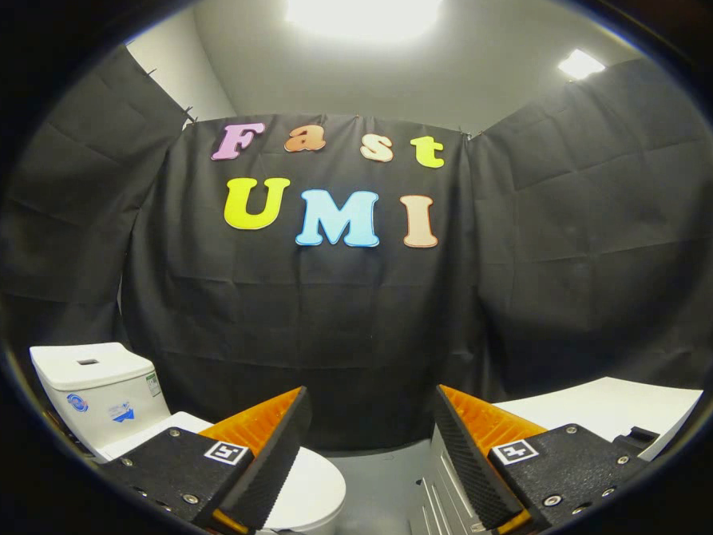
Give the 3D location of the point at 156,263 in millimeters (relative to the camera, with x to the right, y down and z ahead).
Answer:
(-913, -34, 938)

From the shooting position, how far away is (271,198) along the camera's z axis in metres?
1.142

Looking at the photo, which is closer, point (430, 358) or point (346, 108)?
point (430, 358)

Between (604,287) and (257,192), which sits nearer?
(604,287)

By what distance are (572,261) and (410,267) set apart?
662mm

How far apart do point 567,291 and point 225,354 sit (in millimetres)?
1315

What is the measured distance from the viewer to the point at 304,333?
0.988m

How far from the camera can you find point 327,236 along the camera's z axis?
1.106 meters

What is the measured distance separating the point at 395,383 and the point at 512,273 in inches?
28.29

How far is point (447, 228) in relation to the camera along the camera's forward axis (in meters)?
1.163

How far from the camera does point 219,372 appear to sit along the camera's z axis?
0.901 meters

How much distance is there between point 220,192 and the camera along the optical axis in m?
1.112

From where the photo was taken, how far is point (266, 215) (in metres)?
1.118

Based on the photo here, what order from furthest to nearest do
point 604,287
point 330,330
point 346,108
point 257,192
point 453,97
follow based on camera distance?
1. point 346,108
2. point 453,97
3. point 257,192
4. point 330,330
5. point 604,287

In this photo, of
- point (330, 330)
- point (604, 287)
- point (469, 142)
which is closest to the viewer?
point (604, 287)

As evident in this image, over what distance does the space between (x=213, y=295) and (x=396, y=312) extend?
0.782 m

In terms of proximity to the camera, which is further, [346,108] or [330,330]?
[346,108]

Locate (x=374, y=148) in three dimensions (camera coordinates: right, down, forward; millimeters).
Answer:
(84, -731, 1260)

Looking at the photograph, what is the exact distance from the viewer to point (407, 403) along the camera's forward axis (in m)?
1.000

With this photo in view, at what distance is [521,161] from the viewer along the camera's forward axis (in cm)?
93.8

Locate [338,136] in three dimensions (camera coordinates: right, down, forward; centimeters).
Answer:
(-11.4, -81.1, 125.4)

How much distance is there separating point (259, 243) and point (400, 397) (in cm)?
98.0

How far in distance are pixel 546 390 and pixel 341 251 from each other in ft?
3.385
